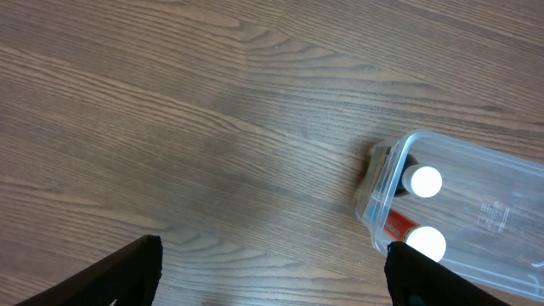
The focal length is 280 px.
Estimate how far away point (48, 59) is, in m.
0.353
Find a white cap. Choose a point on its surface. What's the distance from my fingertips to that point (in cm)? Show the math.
Where the fingertips would meet: at (270, 251), depth ≈ 9.5 cm
White cap: at (422, 178), depth ≈ 25.7 cm
Forward = object depth - fingertip depth = 25.7 - 9.5 = 16.2 cm
Right of the fingertips ≈ 14.0 cm
Down from the fingertips ≈ -1.1 cm
Total distance = √(forward² + right² + down²) = √(16.2² + 14.0² + (-1.1)²) = 21.4 cm
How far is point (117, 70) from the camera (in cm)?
35.6
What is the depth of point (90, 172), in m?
0.360
